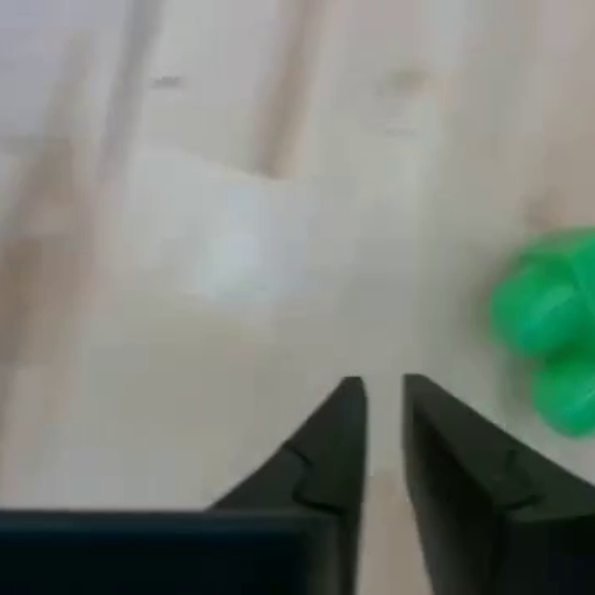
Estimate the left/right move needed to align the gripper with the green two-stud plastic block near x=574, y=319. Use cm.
Right: 6.2 centimeters.
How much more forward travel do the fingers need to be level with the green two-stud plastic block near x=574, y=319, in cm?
Roughly 5.6 centimeters.
